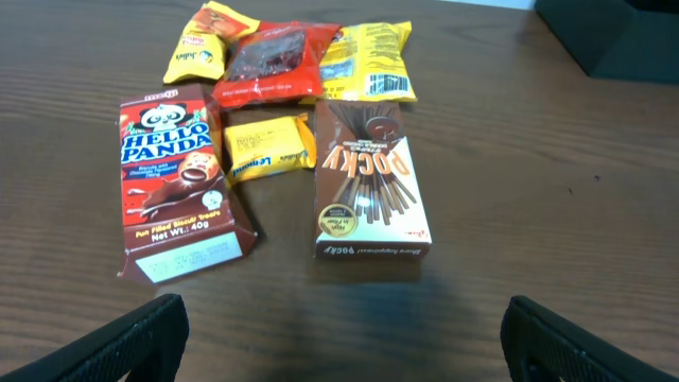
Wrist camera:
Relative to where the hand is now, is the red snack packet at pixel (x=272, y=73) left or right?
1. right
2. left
2

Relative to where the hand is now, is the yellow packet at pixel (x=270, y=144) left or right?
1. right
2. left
2

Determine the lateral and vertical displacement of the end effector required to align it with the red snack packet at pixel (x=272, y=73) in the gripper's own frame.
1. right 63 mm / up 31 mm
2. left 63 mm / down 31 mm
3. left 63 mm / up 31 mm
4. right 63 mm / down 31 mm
3

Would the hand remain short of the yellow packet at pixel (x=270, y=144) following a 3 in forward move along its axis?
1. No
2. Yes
2

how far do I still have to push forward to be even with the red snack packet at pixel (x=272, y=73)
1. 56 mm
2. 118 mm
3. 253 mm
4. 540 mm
3

